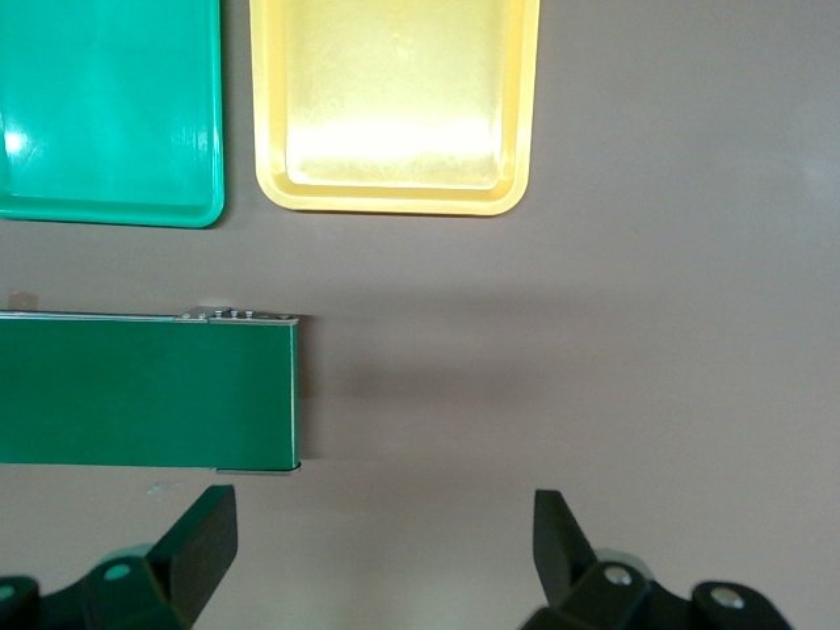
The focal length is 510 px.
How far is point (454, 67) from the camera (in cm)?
49.8
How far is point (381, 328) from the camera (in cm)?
55.1
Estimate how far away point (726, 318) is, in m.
0.56
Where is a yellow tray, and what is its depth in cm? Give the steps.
Pixel: (395, 104)
Endpoints: (255, 107), (532, 107)
Span in pixels = 532 - 255 = 277 px
Actual span ≈ 26.5 cm
Depth = focal length · actual span / span in pixels = 510 · 26.5 / 277 = 48.8 cm
